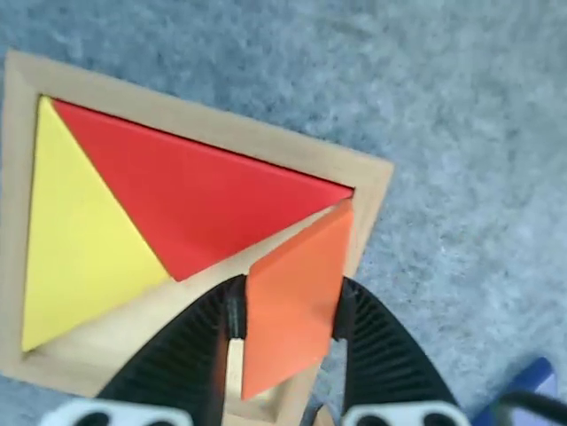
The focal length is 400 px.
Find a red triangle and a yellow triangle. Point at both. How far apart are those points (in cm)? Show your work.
Red triangle: at (201, 201), depth ≈ 13.0 cm
Yellow triangle: at (91, 262), depth ≈ 13.8 cm
Offset in the image plane ≈ 4.4 cm
Depth offset = 13.8 − 13.0 = 0.8 cm
Total distance = √(offset in the image plane² + depth offset²) = √(4.4² + 0.8²) = 4.5 cm
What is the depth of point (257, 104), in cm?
12.9
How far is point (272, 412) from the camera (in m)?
0.160
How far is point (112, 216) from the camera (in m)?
0.132
